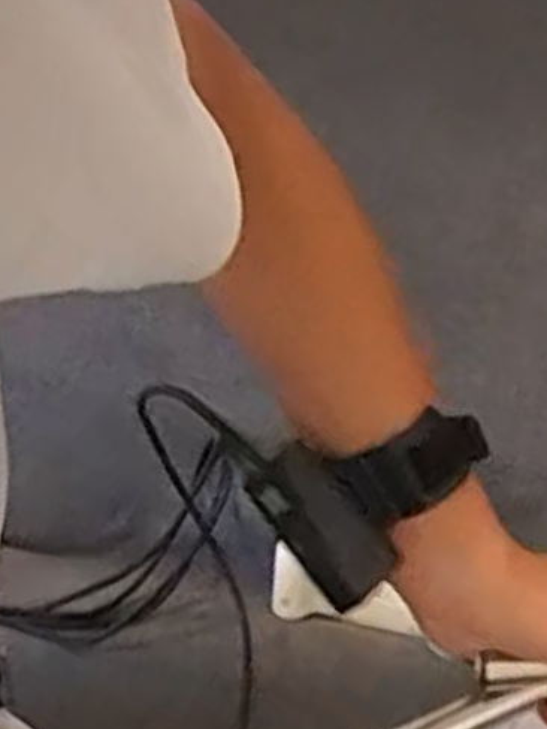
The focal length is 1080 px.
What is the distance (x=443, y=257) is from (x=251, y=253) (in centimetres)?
25.2

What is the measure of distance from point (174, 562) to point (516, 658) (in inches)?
12.25

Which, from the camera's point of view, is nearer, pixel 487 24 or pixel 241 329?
pixel 241 329

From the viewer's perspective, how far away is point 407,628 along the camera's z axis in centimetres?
74.9

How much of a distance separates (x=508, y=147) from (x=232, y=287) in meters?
0.272

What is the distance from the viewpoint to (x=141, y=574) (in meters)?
0.754

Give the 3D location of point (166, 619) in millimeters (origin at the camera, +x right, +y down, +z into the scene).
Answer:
(-68, 166, 733)

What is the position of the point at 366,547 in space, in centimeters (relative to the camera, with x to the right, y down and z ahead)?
(3.9, 7.6, 45.3)

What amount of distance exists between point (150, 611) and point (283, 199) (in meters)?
0.386

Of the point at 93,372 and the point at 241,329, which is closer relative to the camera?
the point at 241,329

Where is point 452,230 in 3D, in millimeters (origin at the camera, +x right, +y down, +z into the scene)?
(112, -84, 672)

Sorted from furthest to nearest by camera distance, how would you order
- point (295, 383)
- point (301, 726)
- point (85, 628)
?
point (85, 628)
point (301, 726)
point (295, 383)

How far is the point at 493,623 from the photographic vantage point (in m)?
0.478

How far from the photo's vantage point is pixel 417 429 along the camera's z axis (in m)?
0.467

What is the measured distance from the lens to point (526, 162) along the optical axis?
651 millimetres

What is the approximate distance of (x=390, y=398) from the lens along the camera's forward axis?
1.512ft

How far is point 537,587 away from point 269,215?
0.664 feet

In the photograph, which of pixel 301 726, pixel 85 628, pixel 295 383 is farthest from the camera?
pixel 85 628

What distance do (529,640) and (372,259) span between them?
0.184 meters

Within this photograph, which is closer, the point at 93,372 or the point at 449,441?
the point at 449,441

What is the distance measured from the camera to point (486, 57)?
64.4 centimetres

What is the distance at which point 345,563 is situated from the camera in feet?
1.474

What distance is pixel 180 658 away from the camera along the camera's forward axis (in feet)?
2.312
